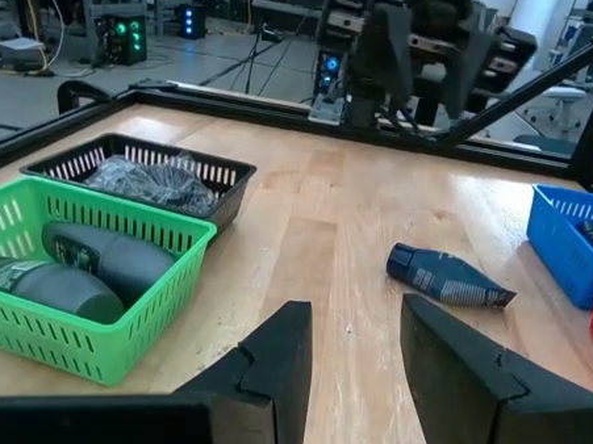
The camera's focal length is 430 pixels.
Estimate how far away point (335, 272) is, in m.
0.358
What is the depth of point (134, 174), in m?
0.360
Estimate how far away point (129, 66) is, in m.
3.728
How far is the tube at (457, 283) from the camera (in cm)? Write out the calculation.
Real span ≈ 9.7 cm
Opposite edges: (389, 256), (507, 303)
Span in pixels = √((507 - 389)² + (303 - 256)²) = 127 px
Depth = focal length · real span / span in pixels = 430 · 9.7 / 127 = 32.8 cm
